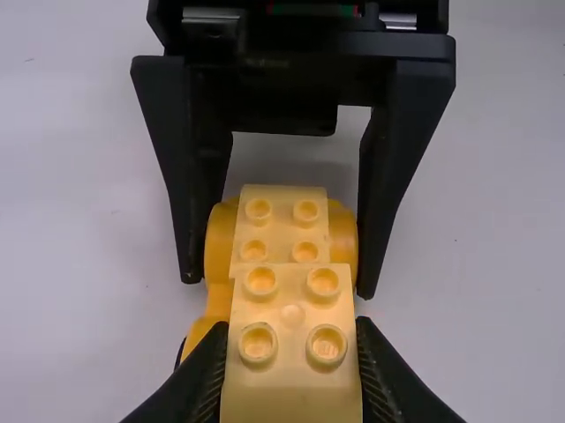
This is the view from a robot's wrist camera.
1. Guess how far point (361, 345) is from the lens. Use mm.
78 millimetres
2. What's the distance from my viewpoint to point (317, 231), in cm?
11.3 centimetres
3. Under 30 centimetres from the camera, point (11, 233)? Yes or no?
yes
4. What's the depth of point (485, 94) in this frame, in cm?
22.9 centimetres
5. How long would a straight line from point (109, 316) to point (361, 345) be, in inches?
4.2 inches
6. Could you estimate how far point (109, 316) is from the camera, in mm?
137 millimetres
